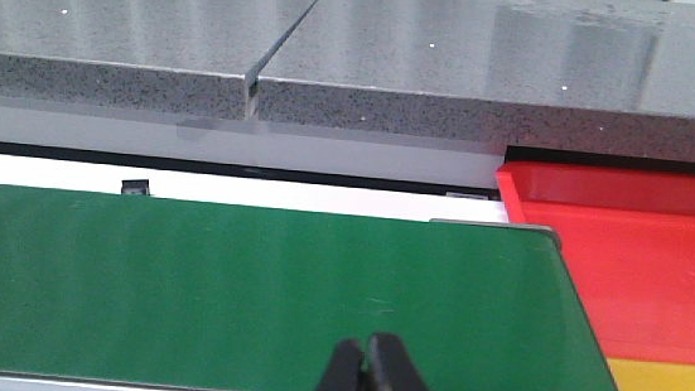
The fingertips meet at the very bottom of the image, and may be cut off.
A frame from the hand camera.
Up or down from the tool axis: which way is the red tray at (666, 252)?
Down.
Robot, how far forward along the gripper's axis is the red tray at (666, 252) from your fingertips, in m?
0.359m.
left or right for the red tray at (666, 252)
Right.
